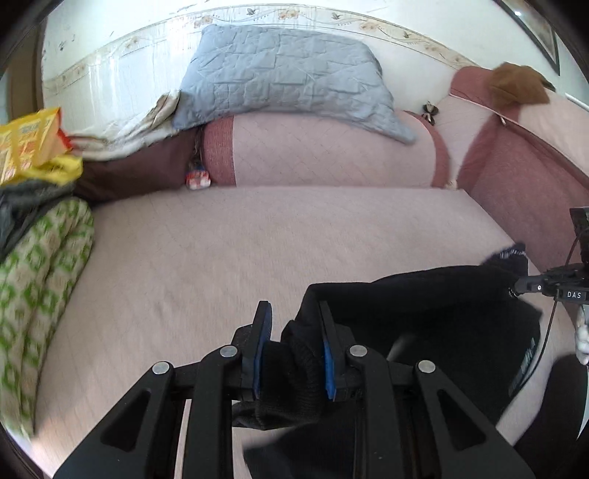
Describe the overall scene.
A gripper holds a piece of black cloth above a wide, pale pink padded seat. A grey quilted pillow lies along the back, with a yellow packet and a green and white patterned cloth on the left. Part of another device is visible at the right edge.
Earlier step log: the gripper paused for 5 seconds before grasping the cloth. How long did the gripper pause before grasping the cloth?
5 seconds
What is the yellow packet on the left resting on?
A pile of fabric
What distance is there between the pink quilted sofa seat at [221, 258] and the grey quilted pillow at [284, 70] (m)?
The pink quilted sofa seat at [221, 258] and the grey quilted pillow at [284, 70] sit about 0.462 metres from each other.
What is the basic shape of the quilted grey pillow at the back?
Rectangular
